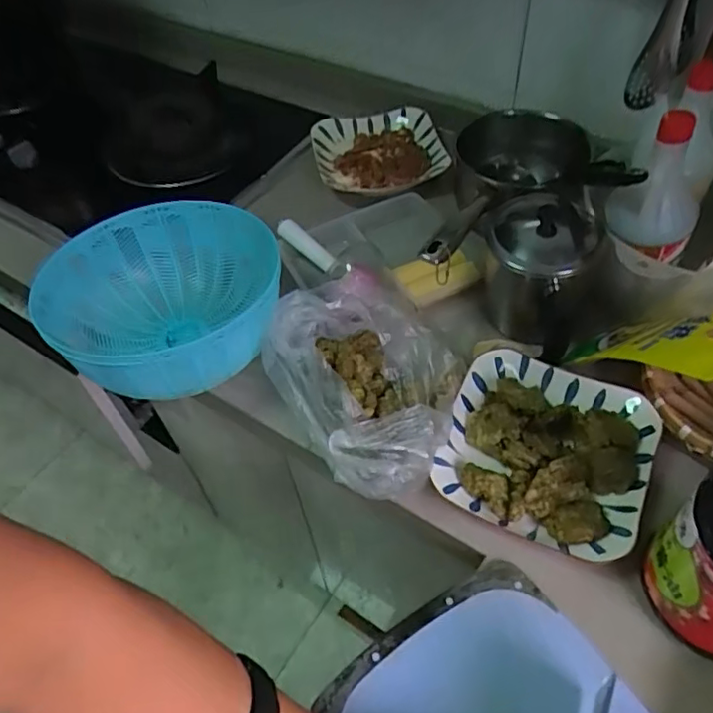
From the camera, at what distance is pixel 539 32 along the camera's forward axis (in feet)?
2.695

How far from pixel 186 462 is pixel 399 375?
647 millimetres

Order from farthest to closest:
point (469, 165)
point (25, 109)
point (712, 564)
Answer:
1. point (25, 109)
2. point (469, 165)
3. point (712, 564)

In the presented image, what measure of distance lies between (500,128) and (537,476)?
0.480m

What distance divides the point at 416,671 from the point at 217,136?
0.749 metres

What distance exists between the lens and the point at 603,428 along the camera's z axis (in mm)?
537

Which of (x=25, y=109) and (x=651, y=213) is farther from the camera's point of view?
(x=25, y=109)

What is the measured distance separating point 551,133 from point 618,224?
0.243 meters

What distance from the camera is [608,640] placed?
50.4 cm

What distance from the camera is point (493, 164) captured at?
81.7cm

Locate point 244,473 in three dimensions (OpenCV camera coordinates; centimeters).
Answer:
(-20.0, 20.9, 105.3)

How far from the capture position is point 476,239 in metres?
0.698

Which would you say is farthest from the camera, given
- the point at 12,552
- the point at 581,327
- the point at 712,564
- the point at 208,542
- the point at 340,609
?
the point at 208,542

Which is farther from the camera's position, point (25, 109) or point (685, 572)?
point (25, 109)

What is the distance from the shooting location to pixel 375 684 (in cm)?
46.6

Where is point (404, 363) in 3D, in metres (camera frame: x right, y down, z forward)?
(0.048, 0.007, 0.585)

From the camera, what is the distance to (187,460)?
1.086 metres

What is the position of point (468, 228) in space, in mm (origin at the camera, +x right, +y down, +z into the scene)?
(124, -142, 655)

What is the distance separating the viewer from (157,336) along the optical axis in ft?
2.252

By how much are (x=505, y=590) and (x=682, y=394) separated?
11.23 inches

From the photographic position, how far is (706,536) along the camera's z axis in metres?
0.395

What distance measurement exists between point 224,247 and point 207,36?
1.477ft

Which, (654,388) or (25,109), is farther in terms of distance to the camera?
(25,109)
